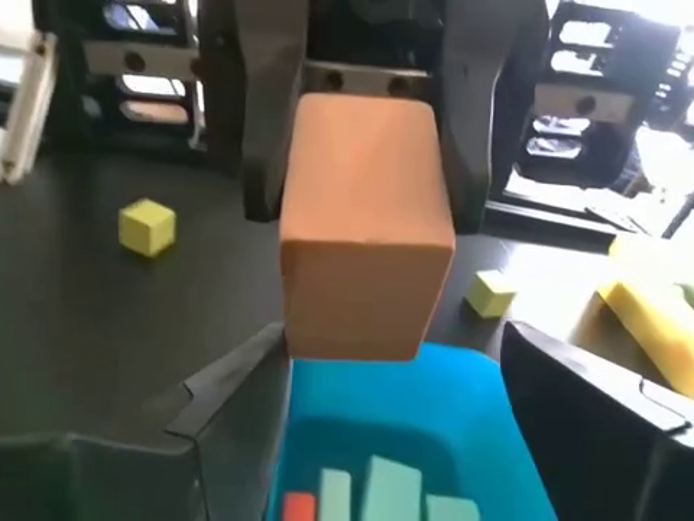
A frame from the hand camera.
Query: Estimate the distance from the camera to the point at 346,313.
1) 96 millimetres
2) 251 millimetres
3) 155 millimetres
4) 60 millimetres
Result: 1)
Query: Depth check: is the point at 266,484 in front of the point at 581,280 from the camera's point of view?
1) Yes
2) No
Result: 1)
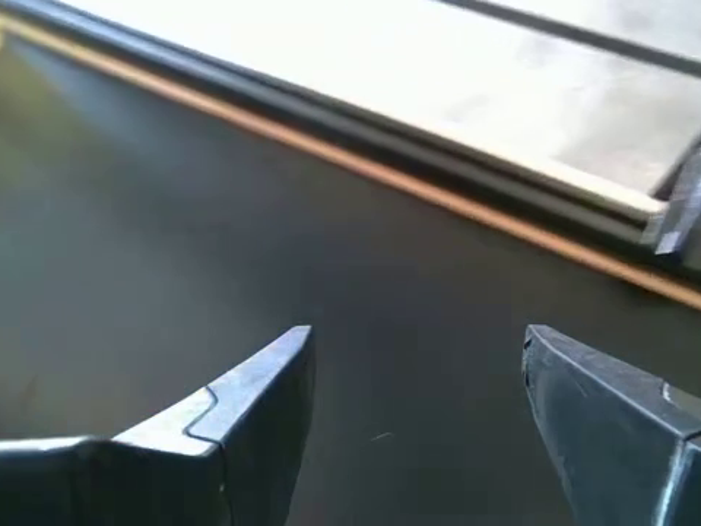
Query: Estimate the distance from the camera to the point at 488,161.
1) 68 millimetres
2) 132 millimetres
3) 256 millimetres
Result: 3)
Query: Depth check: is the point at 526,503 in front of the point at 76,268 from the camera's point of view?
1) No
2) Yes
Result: 2)
